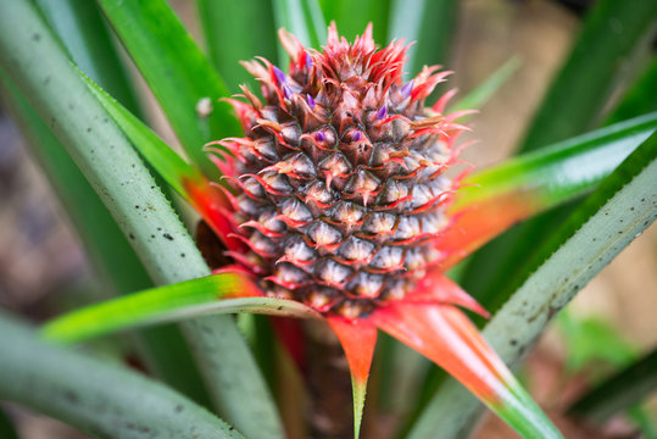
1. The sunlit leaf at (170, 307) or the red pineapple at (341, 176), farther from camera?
The red pineapple
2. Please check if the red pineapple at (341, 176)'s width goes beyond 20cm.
No
